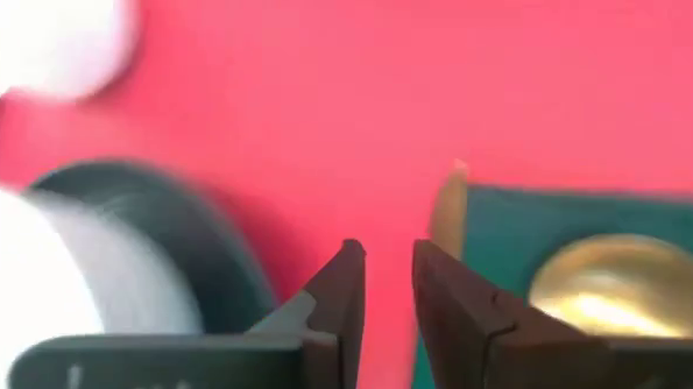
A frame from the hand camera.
Query: In this image, which is closer: the point at (266, 301) or the gold spoon bowl at (607, 281)?
Result: the gold spoon bowl at (607, 281)
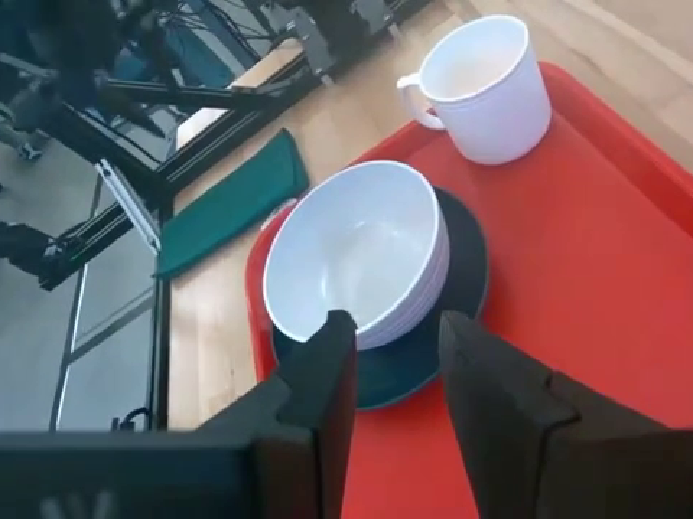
Query: In this image, which is closer: the point at (500, 206) or the dark plate at (464, 281)?
Result: the dark plate at (464, 281)
